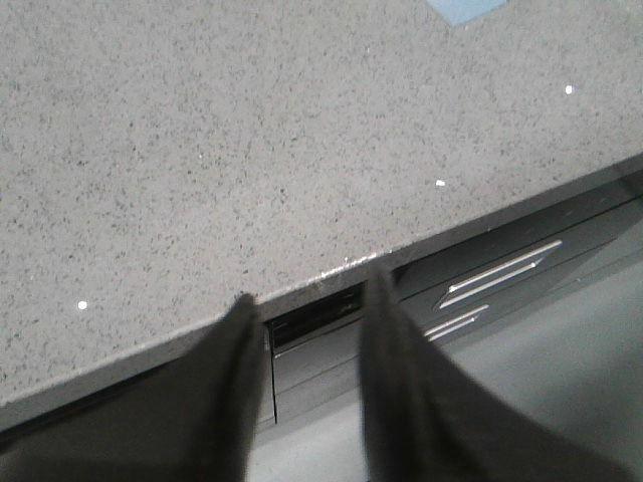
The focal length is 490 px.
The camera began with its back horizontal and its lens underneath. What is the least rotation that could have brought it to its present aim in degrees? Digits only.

25

